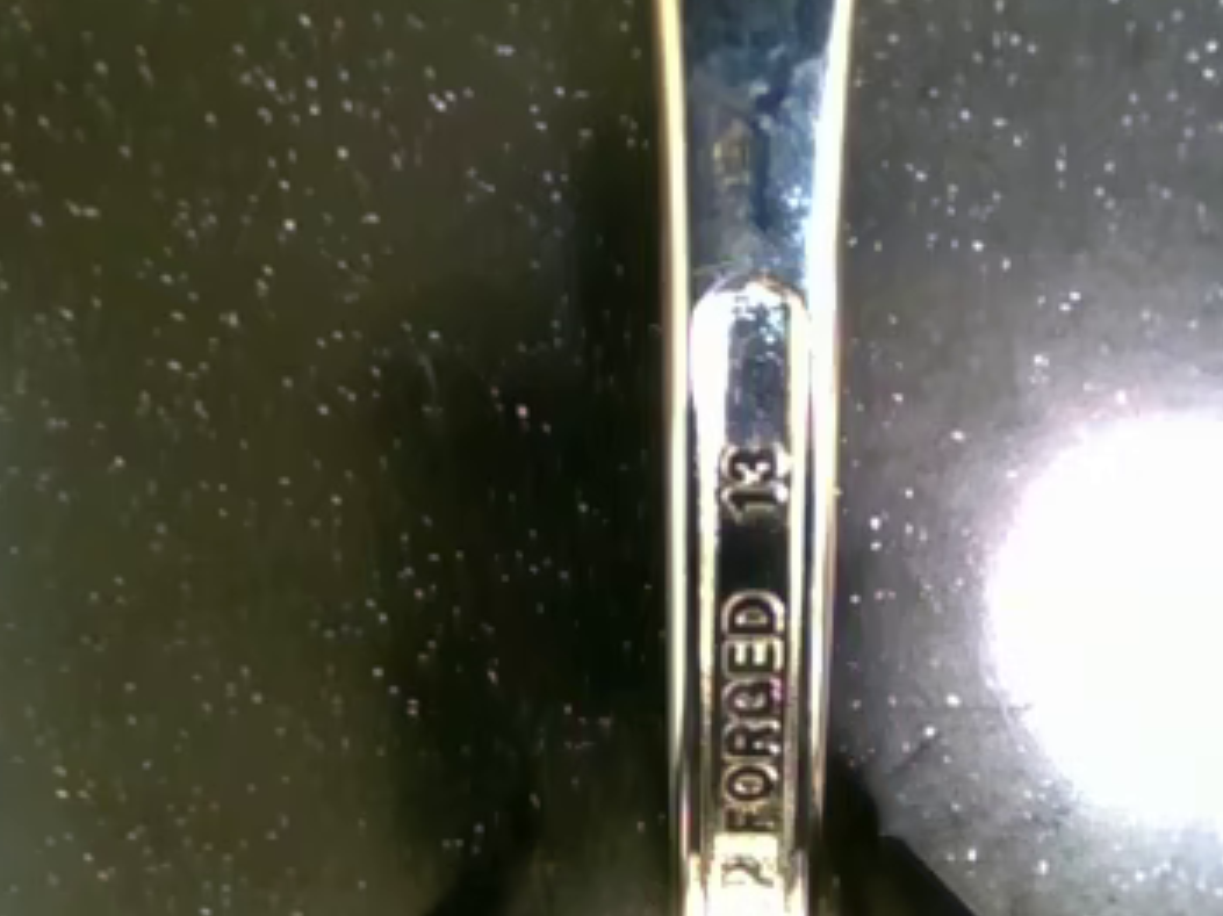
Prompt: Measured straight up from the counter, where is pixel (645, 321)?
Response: 0 millimeters

